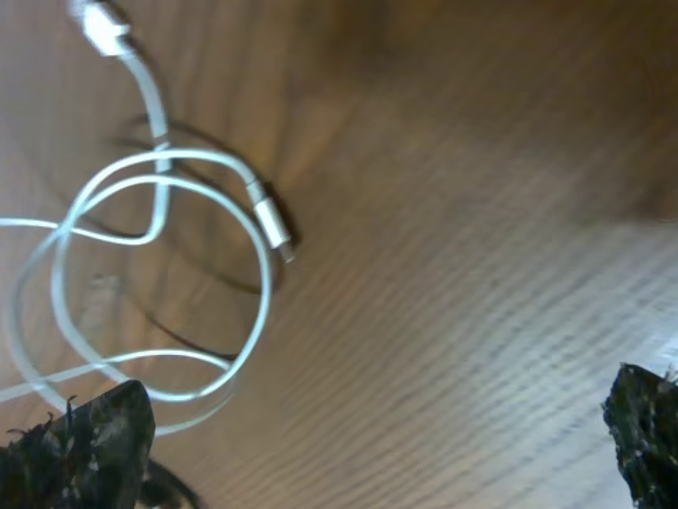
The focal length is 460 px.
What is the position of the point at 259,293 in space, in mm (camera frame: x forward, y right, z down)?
(193, -33, 16)

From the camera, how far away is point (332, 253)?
0.167 meters

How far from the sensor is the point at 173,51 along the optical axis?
17.3cm

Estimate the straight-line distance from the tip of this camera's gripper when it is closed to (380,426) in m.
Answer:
0.096

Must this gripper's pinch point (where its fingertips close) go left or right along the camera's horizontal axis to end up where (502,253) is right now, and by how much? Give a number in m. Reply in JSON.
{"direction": "right", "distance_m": 0.043}

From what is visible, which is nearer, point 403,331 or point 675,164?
point 675,164

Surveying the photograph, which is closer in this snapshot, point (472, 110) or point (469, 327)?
point (472, 110)

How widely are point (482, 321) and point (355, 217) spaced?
0.178ft

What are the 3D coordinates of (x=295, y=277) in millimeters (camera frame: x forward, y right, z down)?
(180, -16, 9)

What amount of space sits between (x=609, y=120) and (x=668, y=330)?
0.058m

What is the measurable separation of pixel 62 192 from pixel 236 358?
4.96 inches

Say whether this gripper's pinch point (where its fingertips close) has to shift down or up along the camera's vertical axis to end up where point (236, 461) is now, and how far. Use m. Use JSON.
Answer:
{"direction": "down", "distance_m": 0.075}

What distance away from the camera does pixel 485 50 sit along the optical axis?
0.118 meters

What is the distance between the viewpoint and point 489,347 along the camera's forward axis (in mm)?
147

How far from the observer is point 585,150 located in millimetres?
114

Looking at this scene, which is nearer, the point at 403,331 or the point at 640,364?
the point at 640,364

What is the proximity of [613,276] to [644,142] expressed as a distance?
0.036 m

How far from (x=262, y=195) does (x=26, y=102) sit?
0.146 metres

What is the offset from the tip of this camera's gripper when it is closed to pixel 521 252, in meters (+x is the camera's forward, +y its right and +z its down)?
(0.036, 0.048, -0.035)

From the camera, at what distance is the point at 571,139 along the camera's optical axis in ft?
0.376

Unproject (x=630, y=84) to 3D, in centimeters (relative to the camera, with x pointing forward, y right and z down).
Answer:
(10.4, 7.0, -4.1)

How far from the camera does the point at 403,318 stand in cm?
16.1

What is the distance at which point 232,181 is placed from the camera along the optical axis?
0.590 feet

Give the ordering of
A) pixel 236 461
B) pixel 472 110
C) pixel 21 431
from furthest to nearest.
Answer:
1. pixel 21 431
2. pixel 236 461
3. pixel 472 110

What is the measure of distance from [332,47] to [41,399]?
0.346 m

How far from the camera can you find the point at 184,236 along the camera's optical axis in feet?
0.673

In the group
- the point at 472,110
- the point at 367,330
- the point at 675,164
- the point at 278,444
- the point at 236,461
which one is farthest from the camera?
the point at 236,461
